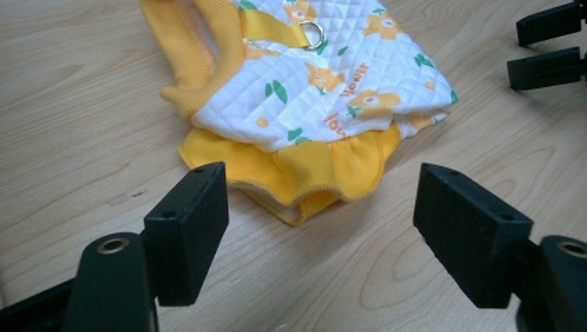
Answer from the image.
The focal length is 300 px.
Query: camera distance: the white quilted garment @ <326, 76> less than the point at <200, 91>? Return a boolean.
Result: false
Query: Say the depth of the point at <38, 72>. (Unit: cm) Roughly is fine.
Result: 19
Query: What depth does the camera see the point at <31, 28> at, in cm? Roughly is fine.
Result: 22
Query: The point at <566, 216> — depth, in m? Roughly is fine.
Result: 0.17
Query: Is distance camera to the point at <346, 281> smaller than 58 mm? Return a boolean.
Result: false
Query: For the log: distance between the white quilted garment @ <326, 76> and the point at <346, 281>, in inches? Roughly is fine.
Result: 5
